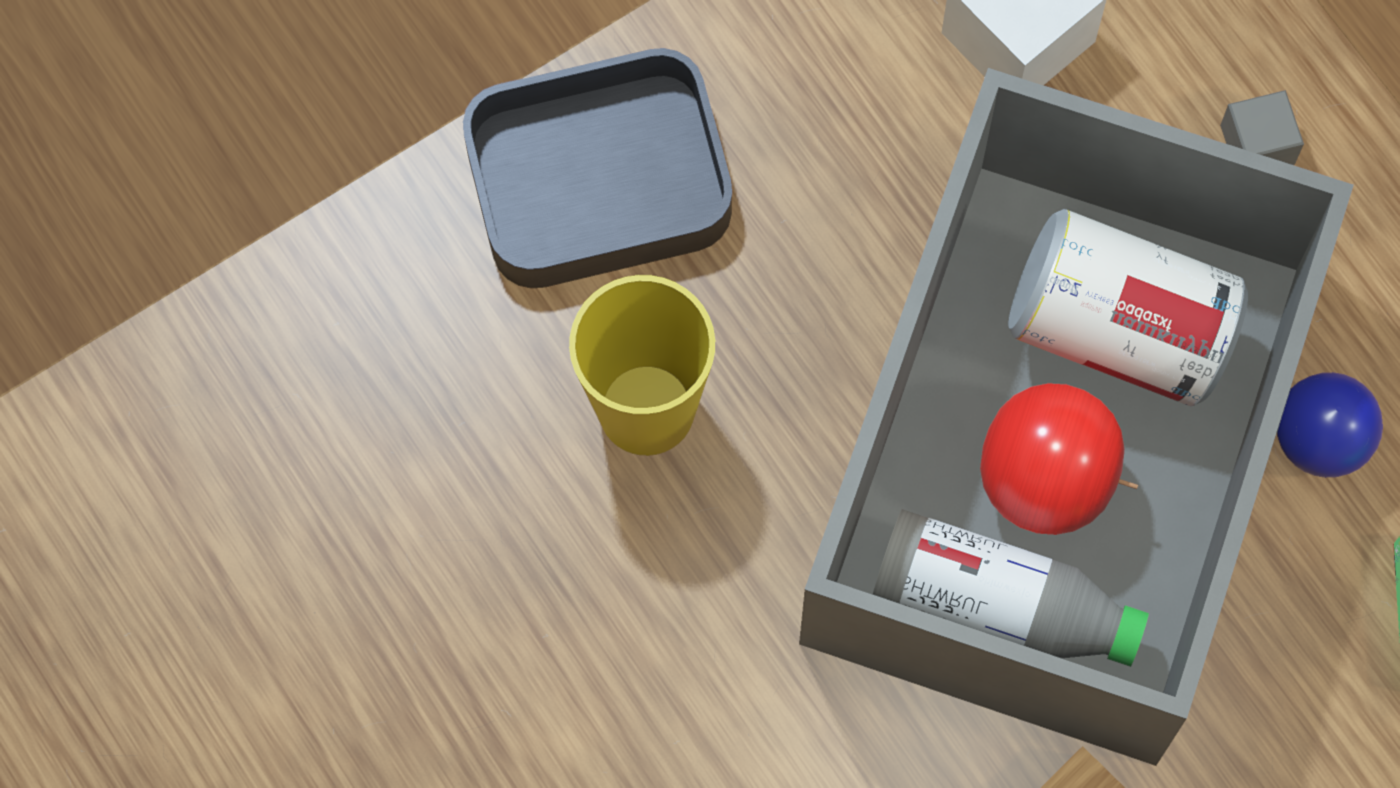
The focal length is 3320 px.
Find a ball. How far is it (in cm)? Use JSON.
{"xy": [1330, 425], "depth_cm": 175.6}
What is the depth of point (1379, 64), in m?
2.62
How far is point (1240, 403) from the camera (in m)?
1.81
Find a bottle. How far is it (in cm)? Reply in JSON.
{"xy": [1004, 592], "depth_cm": 173.0}
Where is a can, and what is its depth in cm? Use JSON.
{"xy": [1128, 308], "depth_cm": 173.8}
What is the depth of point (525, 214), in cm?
185.0
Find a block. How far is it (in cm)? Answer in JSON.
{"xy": [1264, 127], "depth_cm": 183.1}
